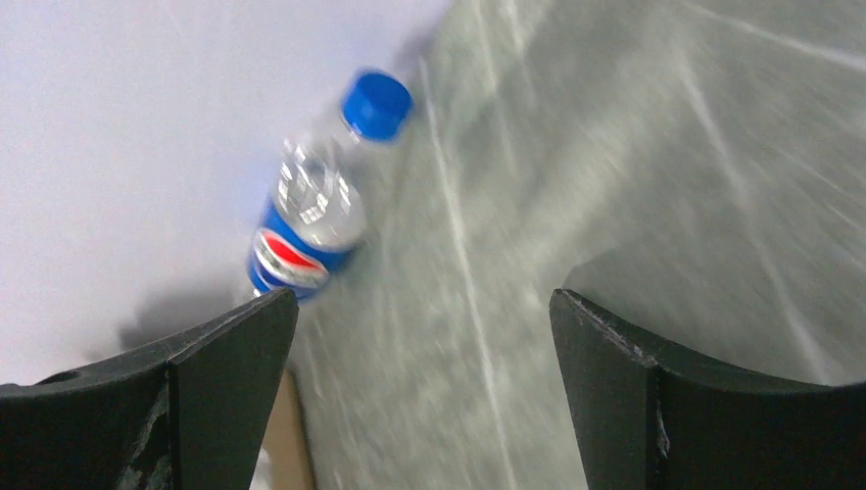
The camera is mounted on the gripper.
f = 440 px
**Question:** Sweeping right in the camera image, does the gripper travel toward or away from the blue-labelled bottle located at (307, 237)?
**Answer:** away from

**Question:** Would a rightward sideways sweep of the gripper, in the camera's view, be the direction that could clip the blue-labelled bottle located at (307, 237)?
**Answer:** no

